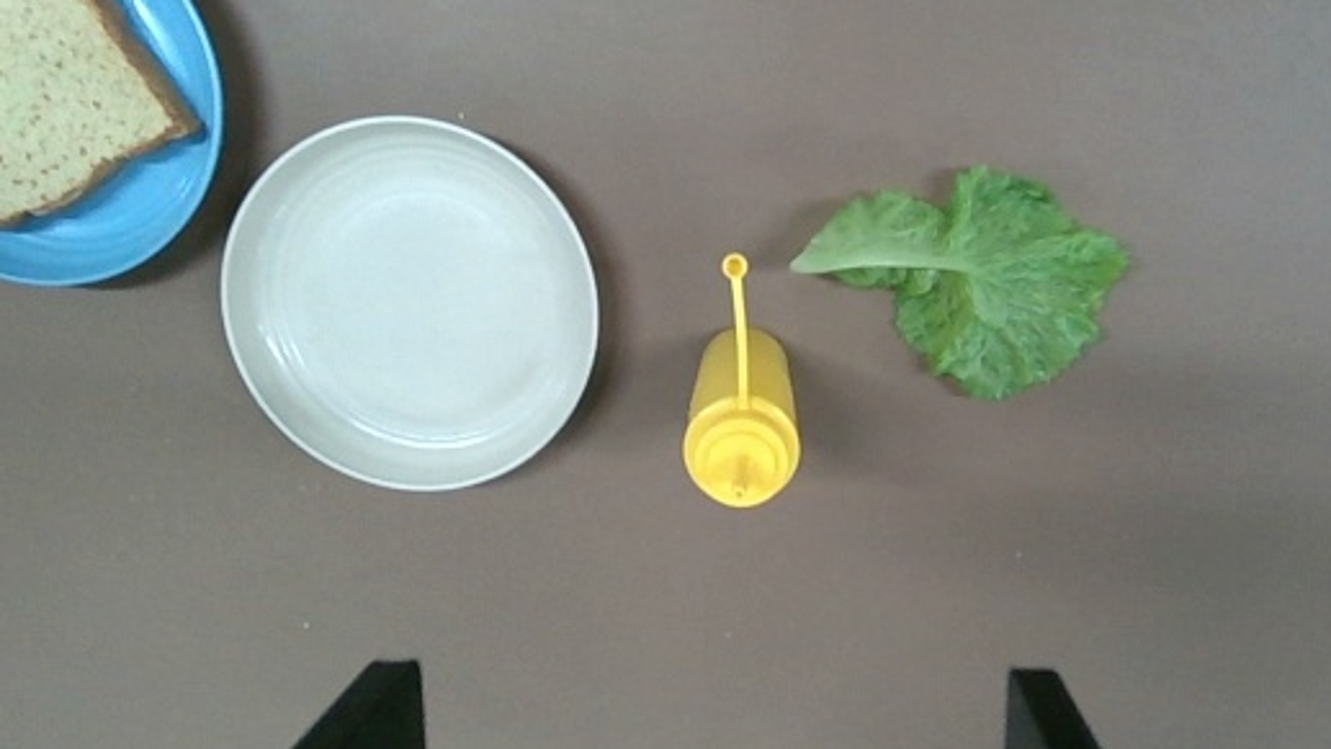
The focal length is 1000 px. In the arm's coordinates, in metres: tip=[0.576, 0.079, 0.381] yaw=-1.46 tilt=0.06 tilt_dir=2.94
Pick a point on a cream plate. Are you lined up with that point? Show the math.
Cream plate: pixel (408, 279)
Where the gripper would land: (776, 314)
Error right in the image ~ -0.197 m
Error up in the image ~ 0.022 m
Image right, in the arm's axes = (cos(yaw), sin(yaw)) = (cos(-1.46), sin(-1.46)) = (0.111, -0.994)
Image up, in the arm's axes = (-sin(yaw), cos(yaw)) = (0.994, 0.111)
Move = error right * image right + error up * image up = -0.197 * (0.111, -0.994) + 0.022 * (0.994, 0.111) = (0.000, 0.198) m
Goal = tip + move = (0.576, 0.079) + (0.000, 0.198) = (0.576, 0.277) m
Length of the move = sqrt(0.000**2 + 0.198**2) = 0.198 m
Lined up (within 0.02 m)? 0.198 >= 0.02, so no
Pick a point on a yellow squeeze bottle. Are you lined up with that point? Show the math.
Yellow squeeze bottle: pixel (745, 428)
Where the gripper would land: (776, 314)
Error right in the image ~ -0.009 m
Error up in the image ~ -0.022 m
Image right, in the arm's axes = (cos(yaw), sin(yaw)) = (cos(-1.46), sin(-1.46)) = (0.111, -0.994)
Image up, in the arm's axes = (-sin(yaw), cos(yaw)) = (0.994, 0.111)
Move = error right * image right + error up * image up = -0.009 * (0.111, -0.994) + (-0.022) * (0.994, 0.111) = (-0.023, 0.007) m
Goal = tip + move = (0.576, 0.079) + (-0.023, 0.007) = (0.553, 0.086) m
Length of the move = sqrt((-0.023)**2 + 0.007**2) = 0.024 m
Lined up (within 0.02 m)? 0.024 >= 0.02, so no
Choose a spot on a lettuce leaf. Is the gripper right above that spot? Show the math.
Lettuce leaf: pixel (997, 279)
Where the gripper would land: (776, 314)
Error right in the image ~ 0.116 m
Error up in the image ~ 0.020 m
Image right, in the arm's axes = (cos(yaw), sin(yaw)) = (cos(-1.46), sin(-1.46)) = (0.111, -0.994)
Image up, in the arm's axes = (-sin(yaw), cos(yaw)) = (0.994, 0.111)
Move = error right * image right + error up * image up = 0.116 * (0.111, -0.994) + 0.020 * (0.994, 0.111) = (0.033, -0.113) m
Goal = tip + move = (0.576, 0.079) + (0.033, -0.113) = (0.609, -0.034) m
Length of the move = sqrt(0.033**2 + (-0.113)**2) = 0.118 m
Lined up (within 0.02 m)? 0.118 >= 0.02, so no
